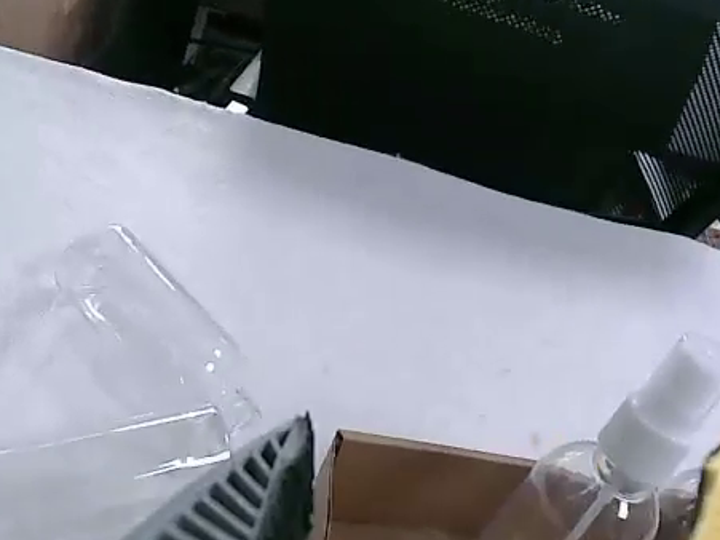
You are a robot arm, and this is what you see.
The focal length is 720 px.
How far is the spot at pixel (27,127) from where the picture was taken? 41.1 cm
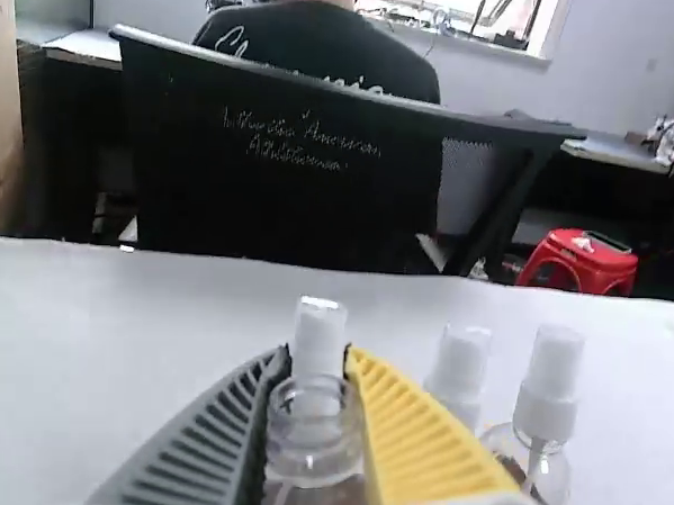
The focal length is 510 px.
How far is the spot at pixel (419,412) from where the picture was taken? 10.1 cm
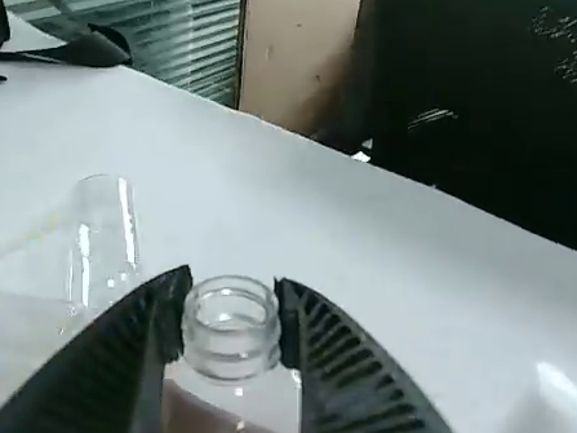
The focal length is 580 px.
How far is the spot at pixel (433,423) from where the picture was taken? 9.0 cm
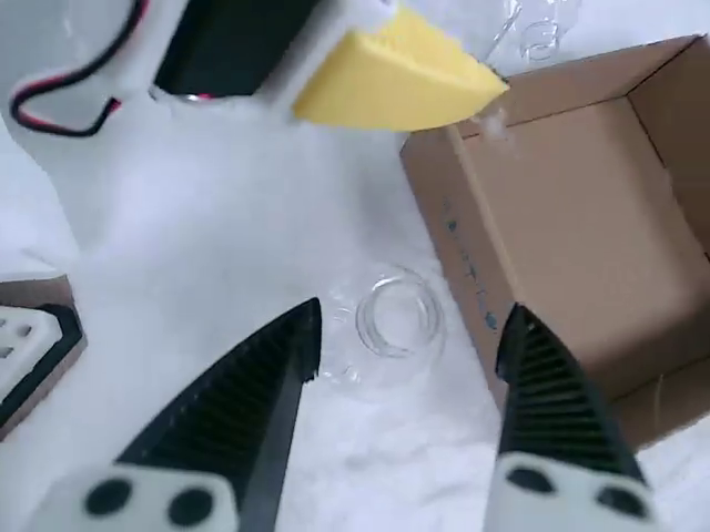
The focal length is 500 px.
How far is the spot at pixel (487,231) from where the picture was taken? 19.5 cm
